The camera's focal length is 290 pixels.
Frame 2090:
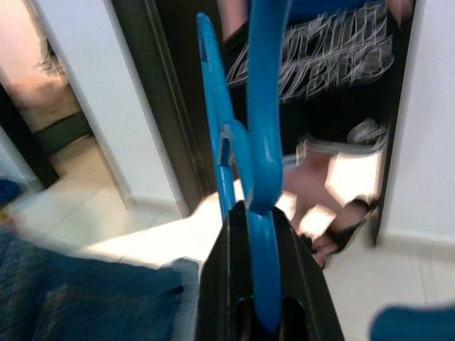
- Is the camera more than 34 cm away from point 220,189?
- No
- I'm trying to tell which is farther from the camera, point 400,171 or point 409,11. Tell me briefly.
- Point 400,171.
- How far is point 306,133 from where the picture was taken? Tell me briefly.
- It's roughly 75 cm from the lens.
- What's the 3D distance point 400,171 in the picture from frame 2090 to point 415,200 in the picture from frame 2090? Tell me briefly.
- That's roughly 12 cm.
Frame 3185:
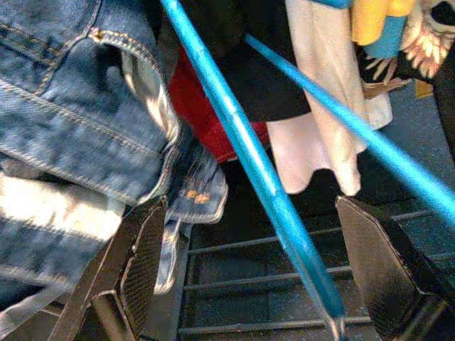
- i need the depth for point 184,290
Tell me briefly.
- Roughly 88 cm from the viewpoint.
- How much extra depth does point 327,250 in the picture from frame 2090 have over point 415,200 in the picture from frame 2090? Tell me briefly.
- 14 cm farther.
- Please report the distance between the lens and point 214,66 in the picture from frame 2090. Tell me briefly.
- Roughly 15 cm.
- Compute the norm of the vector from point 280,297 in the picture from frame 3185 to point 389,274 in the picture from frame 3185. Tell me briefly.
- Somewhere around 79 cm.
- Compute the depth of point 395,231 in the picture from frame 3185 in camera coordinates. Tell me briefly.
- Somewhere near 8 cm.
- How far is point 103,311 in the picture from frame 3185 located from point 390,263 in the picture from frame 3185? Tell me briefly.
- My estimate is 7 cm.
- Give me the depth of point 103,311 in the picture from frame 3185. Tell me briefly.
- It's about 7 cm away.
